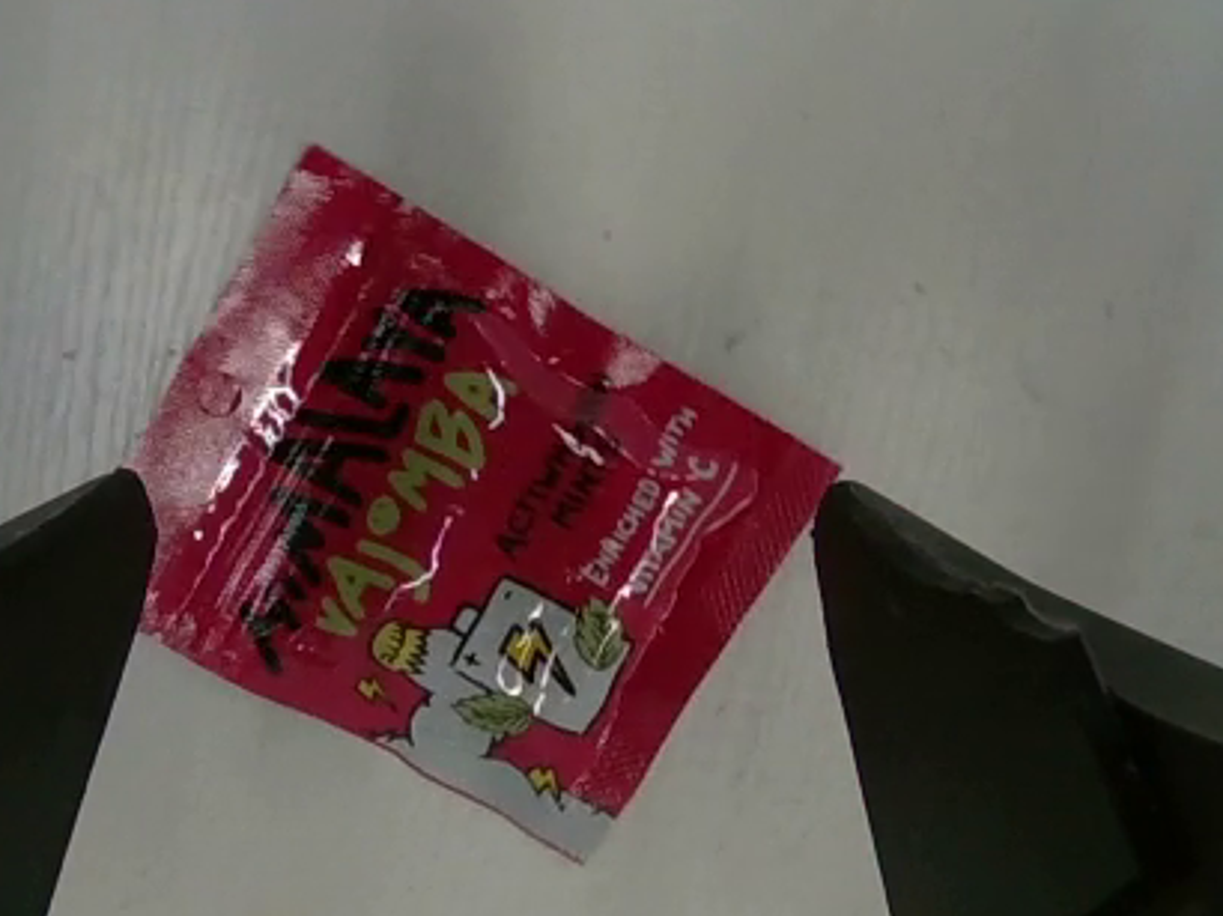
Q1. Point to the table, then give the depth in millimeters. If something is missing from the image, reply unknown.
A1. (917, 4), 199 mm

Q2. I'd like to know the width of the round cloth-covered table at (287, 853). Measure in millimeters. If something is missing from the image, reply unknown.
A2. unknown

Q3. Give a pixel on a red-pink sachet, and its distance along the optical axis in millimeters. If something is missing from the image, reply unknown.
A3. (484, 556), 203 mm

